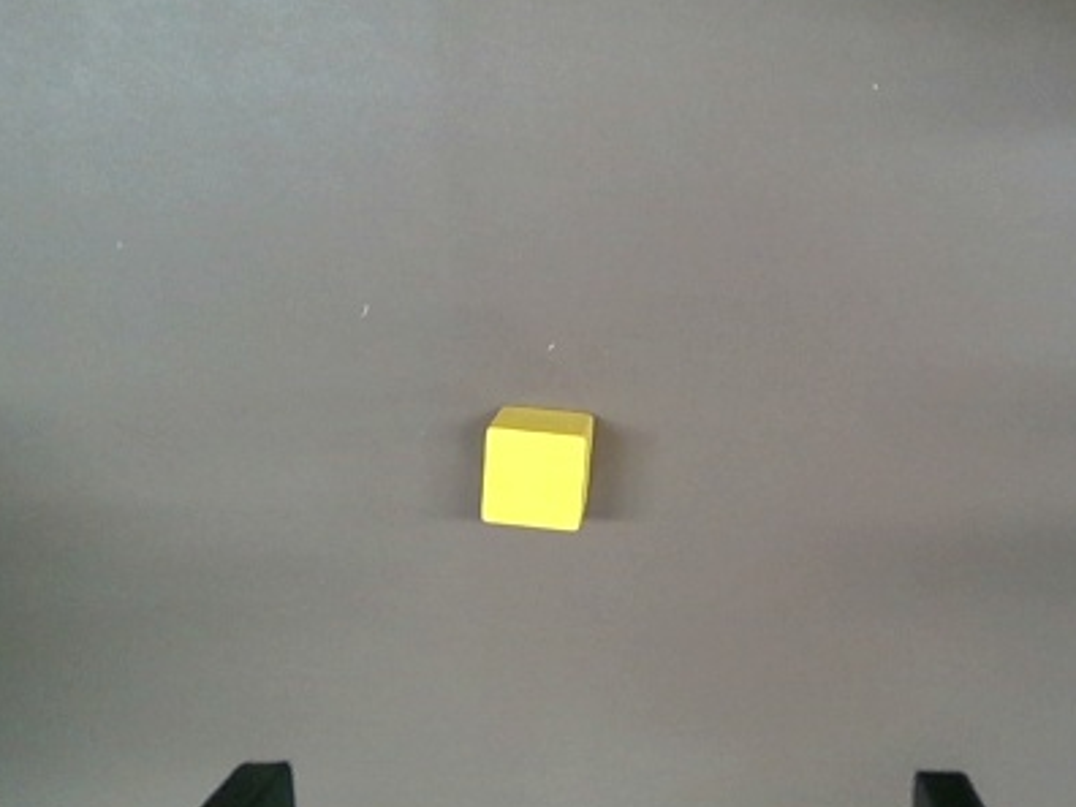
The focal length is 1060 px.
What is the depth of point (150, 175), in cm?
53.6
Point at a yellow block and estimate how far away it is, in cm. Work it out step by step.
Position in the image: (533, 449)
Opposite edges: (530, 524), (542, 408)
Span in the image = √((542 - 530)² + (524 - 408)²) = 117 px
Actual span ≈ 6.1 cm
Depth = focal length · actual span / span in the image = 1060 · 6.1 / 117 = 55.3 cm
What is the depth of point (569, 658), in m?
0.60
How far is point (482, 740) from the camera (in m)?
0.61
